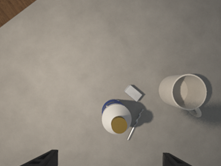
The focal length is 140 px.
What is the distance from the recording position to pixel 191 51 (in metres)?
0.430

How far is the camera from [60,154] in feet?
1.337

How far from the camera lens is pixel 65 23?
15.95 inches

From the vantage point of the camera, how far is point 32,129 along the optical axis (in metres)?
0.402

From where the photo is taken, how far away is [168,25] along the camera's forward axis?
16.72 inches

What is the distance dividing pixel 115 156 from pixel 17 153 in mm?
279

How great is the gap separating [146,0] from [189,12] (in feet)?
0.443

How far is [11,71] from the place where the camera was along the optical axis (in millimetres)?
397

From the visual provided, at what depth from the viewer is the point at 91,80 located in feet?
1.349

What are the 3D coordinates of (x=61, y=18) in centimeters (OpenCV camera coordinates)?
(-14.3, -18.7, 40.4)

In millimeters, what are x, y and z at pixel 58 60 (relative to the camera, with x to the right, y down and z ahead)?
(-150, -64, 405)

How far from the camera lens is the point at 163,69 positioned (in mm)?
425

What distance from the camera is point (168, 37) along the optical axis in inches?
16.73

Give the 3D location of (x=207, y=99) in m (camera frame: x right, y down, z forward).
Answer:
(0.293, 0.049, 0.434)

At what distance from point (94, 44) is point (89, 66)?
64 millimetres

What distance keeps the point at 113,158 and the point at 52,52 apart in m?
0.354

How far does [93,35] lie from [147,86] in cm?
21.9

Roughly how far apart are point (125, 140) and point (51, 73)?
0.950ft
